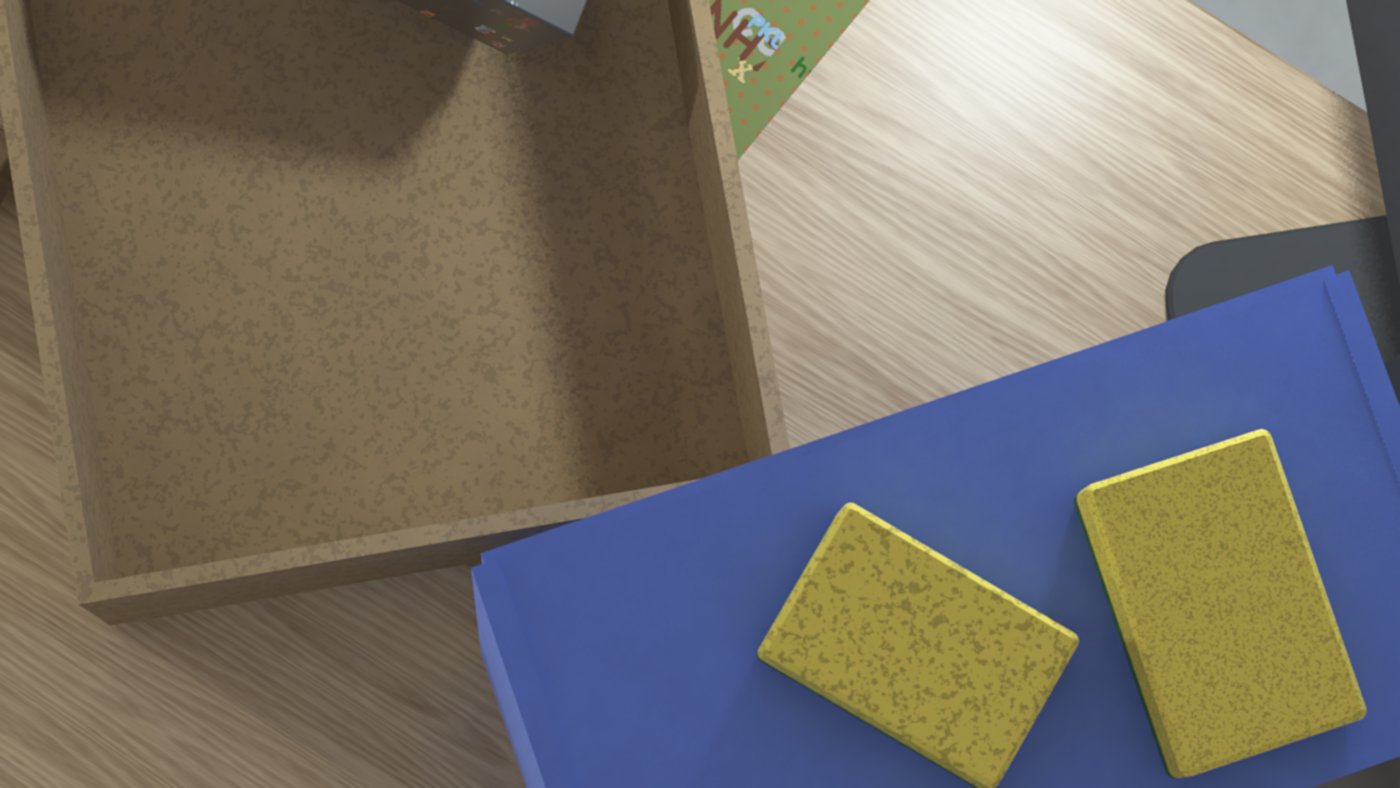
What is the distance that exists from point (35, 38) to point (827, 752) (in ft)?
2.078

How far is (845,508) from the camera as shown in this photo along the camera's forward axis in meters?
1.137

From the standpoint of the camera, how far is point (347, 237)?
1.608 meters

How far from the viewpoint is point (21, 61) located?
1.528 metres

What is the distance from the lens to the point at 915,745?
1133mm

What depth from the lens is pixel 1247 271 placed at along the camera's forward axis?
162.2 centimetres

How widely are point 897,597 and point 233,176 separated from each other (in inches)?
22.52

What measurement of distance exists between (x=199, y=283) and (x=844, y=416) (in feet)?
0.972

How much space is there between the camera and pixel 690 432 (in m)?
1.604

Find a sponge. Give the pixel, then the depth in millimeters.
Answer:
[1219,604], 1141 millimeters

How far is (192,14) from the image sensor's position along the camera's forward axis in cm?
161.8

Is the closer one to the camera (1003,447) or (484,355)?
(1003,447)

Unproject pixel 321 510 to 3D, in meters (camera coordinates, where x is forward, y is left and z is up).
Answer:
(1.590, 0.169, -0.052)

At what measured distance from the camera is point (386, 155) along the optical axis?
5.294 ft

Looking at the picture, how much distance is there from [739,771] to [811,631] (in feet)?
0.186

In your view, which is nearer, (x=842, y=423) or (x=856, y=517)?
(x=856, y=517)

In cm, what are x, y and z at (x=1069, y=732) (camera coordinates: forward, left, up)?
(116.0, -12.0, -11.0)
